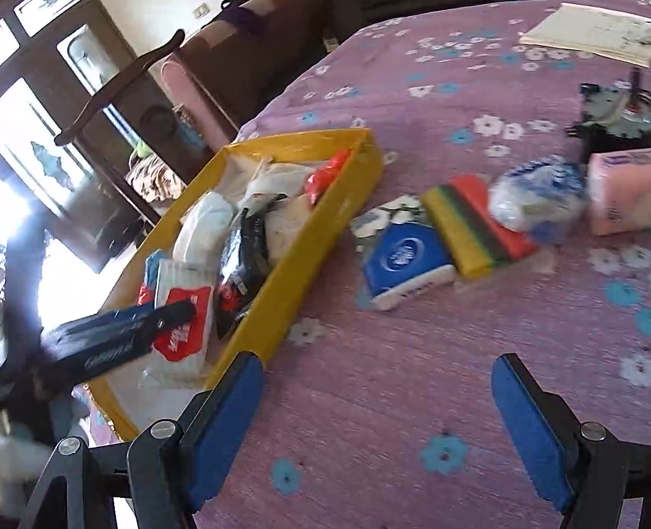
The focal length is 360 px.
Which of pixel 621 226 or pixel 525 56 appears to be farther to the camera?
pixel 525 56

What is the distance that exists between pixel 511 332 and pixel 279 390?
0.150 metres

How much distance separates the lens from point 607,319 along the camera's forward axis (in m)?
0.149

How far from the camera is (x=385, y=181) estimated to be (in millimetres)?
309

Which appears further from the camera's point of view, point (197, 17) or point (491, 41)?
point (197, 17)

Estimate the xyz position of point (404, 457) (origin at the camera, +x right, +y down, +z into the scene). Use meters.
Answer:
(0.038, 0.101, 0.166)

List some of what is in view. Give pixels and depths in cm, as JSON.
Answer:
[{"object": "purple cloth", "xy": [440, 382], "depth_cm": 18.2}]

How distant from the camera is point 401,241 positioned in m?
0.223

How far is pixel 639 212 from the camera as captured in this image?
14.8cm

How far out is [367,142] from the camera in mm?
292

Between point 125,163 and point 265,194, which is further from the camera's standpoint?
point 125,163

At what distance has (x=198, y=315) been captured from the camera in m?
0.272

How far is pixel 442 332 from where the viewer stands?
19.9 cm

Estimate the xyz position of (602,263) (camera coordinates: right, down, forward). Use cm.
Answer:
(16.4, 0.0, 16.8)

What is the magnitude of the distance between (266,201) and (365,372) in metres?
0.179

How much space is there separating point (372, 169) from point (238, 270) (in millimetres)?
140

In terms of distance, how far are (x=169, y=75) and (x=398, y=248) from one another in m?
1.446

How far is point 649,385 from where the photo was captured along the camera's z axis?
117 millimetres
